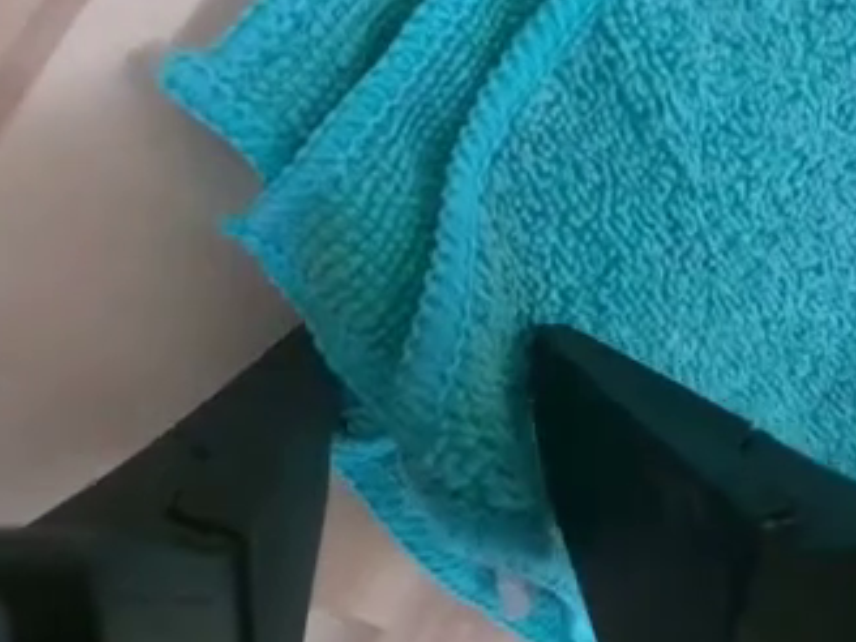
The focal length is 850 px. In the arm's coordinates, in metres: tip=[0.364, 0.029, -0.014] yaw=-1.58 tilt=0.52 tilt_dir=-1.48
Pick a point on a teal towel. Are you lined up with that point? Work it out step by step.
Teal towel: pixel (640, 90)
Where the gripper would land: (431, 353)
Error right in the image ≈ 0.027 m
Error up in the image ≈ 0.033 m
Image right, in the arm's axes = (cos(yaw), sin(yaw)) = (cos(-1.58), sin(-1.58)) = (-0.009, -1.000)
Image up, in the arm's axes = (-sin(yaw), cos(yaw)) = (1.000, -0.009)
Move = error right × image right + error up × image up = 0.027 × (-0.009, -1.000) + 0.033 × (1.000, -0.009) = (0.033, -0.027) m
New position = tip + move = (0.364, 0.029) + (0.033, -0.027) = (0.397, 0.002) m
Length of the move = √(0.033² + (-0.027)²) = 0.043 m
Lined up (within 0.02 m)? 0.043 ≥ 0.02, so no
